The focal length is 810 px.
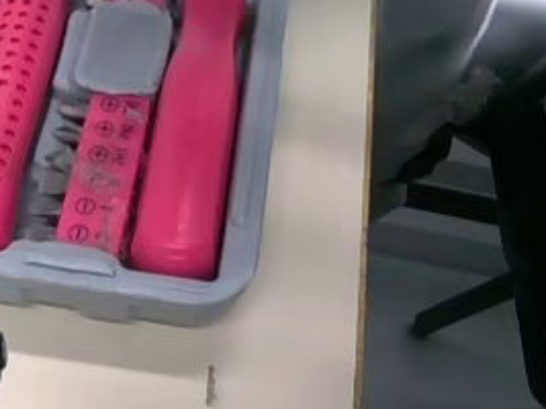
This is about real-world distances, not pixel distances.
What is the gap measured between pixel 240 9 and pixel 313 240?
0.231 feet

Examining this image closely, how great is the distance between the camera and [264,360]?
205 millimetres

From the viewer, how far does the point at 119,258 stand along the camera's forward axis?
0.19 m

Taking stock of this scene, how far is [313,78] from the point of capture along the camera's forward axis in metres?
0.26

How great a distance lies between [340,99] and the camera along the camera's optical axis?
253mm

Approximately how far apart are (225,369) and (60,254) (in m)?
0.05

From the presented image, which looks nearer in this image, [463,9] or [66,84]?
[66,84]

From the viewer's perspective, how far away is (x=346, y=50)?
0.863ft

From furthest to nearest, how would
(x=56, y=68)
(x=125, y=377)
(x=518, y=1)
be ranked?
(x=518, y=1) > (x=56, y=68) > (x=125, y=377)

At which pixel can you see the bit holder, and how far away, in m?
[99,162], 0.207 m

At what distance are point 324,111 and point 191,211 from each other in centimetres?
6.9

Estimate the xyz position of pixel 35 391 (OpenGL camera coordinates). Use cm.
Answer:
(-5.7, -4.5, -18.8)

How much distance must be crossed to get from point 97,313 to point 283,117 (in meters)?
0.09

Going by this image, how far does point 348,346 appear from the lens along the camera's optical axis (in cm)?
21.3

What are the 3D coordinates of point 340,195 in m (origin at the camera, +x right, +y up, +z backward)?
(0.019, 0.002, -0.237)

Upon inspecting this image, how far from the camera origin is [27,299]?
7.56 inches

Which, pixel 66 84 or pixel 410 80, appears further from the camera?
pixel 410 80

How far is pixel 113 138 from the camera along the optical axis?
0.694 ft

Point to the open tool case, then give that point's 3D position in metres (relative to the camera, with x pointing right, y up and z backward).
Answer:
(50, 283), at (-0.051, -0.018, -0.182)
